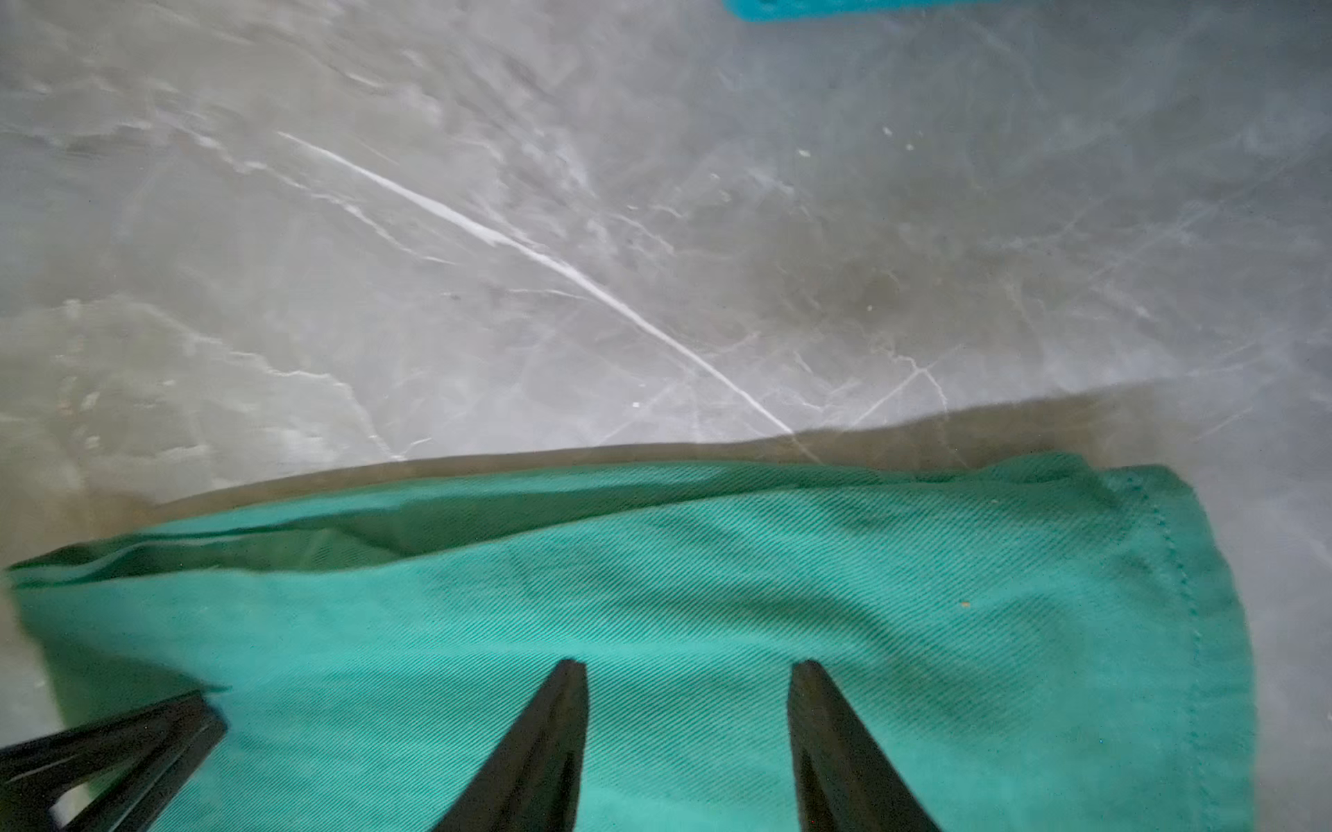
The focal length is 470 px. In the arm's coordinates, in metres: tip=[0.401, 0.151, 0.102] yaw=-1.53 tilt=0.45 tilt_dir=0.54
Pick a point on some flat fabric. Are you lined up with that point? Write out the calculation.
Flat fabric: pixel (720, 577)
Going straight down, the gripper lands at: (724, 547)
Error right in the image ≈ 0.000 m
Error up in the image ≈ -0.011 m
Image right, in the arm's axes = (cos(yaw), sin(yaw)) = (cos(-1.53), sin(-1.53)) = (0.041, -0.999)
Image up, in the arm's axes = (-sin(yaw), cos(yaw)) = (0.999, 0.041)
Move = error right * image right + error up * image up = 0.000 * (0.041, -0.999) + (-0.011) * (0.999, 0.041) = (-0.011, 0.000) m
Target = tip + move = (0.401, 0.151) + (-0.011, 0.000) = (0.390, 0.151) m
Distance to move = sqrt((-0.011)^2 + 0.000^2) = 0.011 m
Lined up (within 0.02 m)? 0.011 < 0.02, so yes
